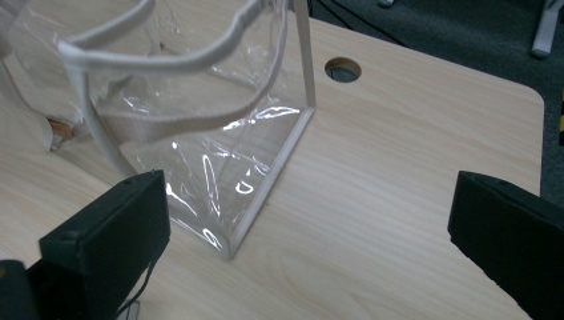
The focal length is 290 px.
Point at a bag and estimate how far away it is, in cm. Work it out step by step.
Position in the image: (193, 106)
Endpoints: (55, 128), (303, 128)
Apparent size = 303 − 55 = 248 px
True size ≈ 28.4 cm
Depth = focal length × true size / apparent size = 290 × 28.4 / 248 = 33.2 cm
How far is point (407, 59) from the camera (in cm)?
40.5
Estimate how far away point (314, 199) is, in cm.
29.8
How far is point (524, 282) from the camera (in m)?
0.07
